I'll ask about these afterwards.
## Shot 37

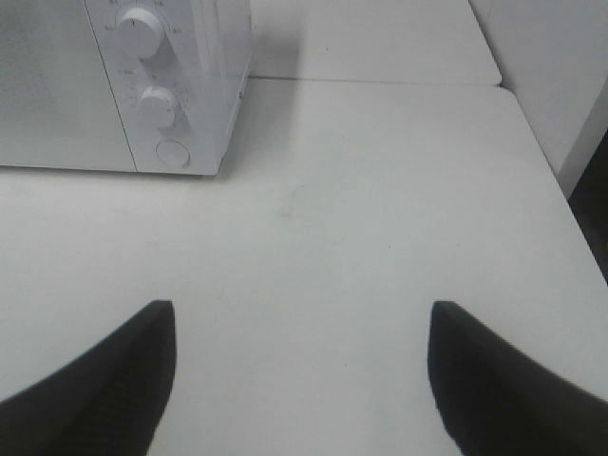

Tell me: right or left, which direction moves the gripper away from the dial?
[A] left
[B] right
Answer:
B
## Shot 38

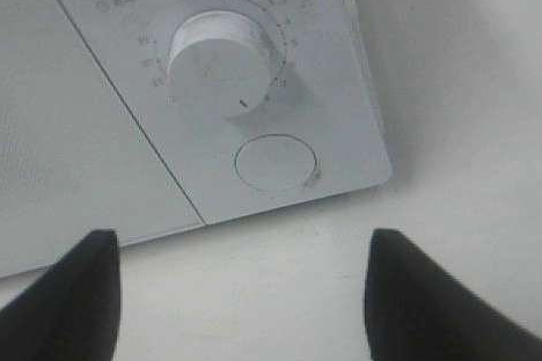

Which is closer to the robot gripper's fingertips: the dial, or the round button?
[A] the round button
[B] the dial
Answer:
B
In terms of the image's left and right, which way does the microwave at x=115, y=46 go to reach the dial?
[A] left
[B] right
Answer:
B
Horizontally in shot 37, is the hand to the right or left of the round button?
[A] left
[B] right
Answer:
B
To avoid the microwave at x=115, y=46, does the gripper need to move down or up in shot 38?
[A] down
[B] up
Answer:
A
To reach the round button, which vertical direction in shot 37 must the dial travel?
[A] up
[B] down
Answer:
A
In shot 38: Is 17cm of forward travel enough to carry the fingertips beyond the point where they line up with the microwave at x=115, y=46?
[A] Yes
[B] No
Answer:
A
